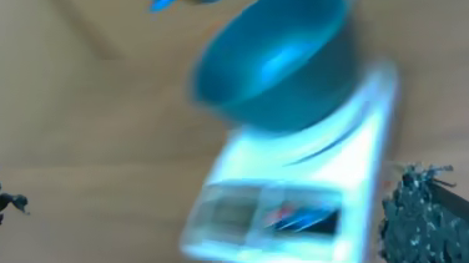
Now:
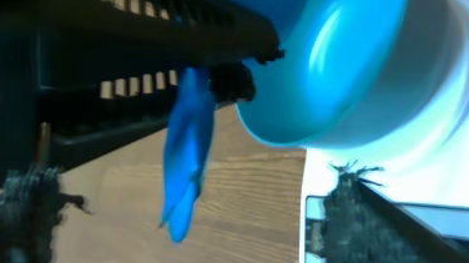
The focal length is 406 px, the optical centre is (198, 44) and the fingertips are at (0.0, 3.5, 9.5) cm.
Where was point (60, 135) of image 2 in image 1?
out of view
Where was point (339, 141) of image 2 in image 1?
[251, 117]
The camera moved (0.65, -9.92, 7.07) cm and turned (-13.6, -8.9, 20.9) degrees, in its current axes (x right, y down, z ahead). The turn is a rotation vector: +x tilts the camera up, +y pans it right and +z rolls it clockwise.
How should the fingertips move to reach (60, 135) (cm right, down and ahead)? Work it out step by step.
In image 1: out of view, so can't triangulate
Estimated depth ≈ 11.6 cm
Right of the camera = (x - centre x) * depth / focal length = (60 - 198) * 11.6 / 406 = -3.9 cm
Down from the camera = (y - centre y) * depth / focal length = (135 - 44) * 11.6 / 406 = 2.6 cm
From the fingertips = (right, down, depth) - fingertips = (-3.9, 2.6, 11.6) - (0.0, 3.5, 9.5) = (-3.9, -0.9, 2.1) cm
Between the fingers? no
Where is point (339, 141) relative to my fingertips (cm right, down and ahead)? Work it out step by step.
In image 1: (251, 117)
Lens distortion: small
Corrected for the turn = (251, 117) rotated by (13.6, 8.9, -20.9) degrees = (321, -13)
Shift in y = -13 - 141 = -154 px
Pixels from centre = -13 - 44 = -57 px
Depth = (focal length * move down - pixels from centre * move ahead) / shift = (406 * (-9.92) - (-57) * 7.07) / (-154) = (-4027.52 - (-402.99)) / (-154) = -3624.53 / (-154) = 23.5 cm
Right of the camera = (x - centre x) * depth / focal length = (339 - 198) * 23.5 / 406 = 8.2 cm
Down from the camera = (y - centre y) * depth / focal length = (141 - 44) * 23.5 / 406 = 5.6 cm
From the fingertips = (right, down, depth) - fingertips = (8.2, 5.6, 23.5) - (0.0, 3.5, 9.5) = (8.2, 2.1, 14.0) cm
Between the fingers? no
